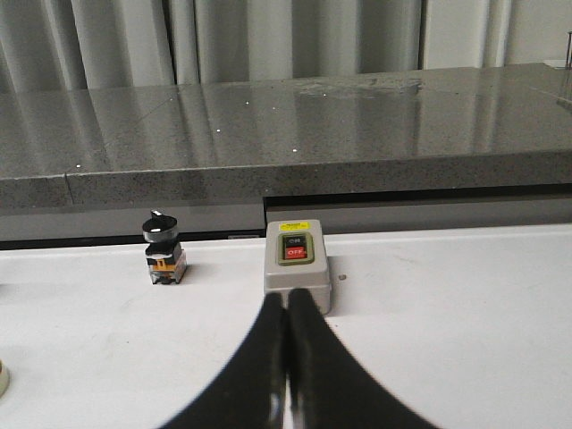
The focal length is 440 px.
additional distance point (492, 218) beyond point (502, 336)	166 millimeters
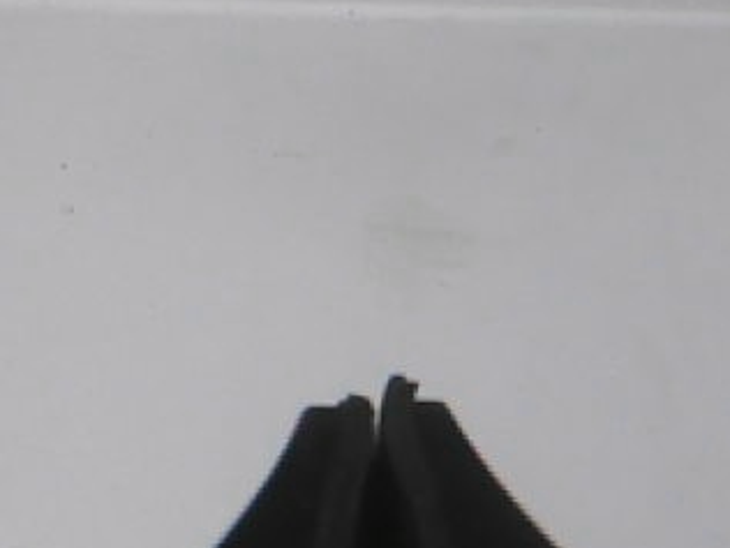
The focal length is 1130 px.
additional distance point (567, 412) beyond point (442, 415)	260 millimeters
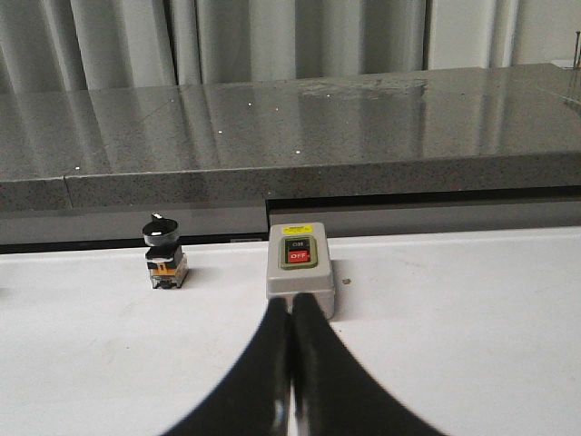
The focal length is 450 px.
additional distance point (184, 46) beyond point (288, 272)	648 millimeters
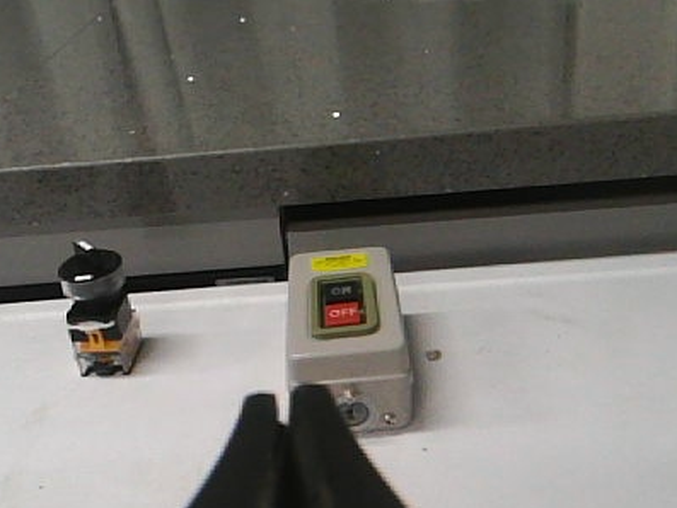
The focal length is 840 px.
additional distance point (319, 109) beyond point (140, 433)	129 millimeters
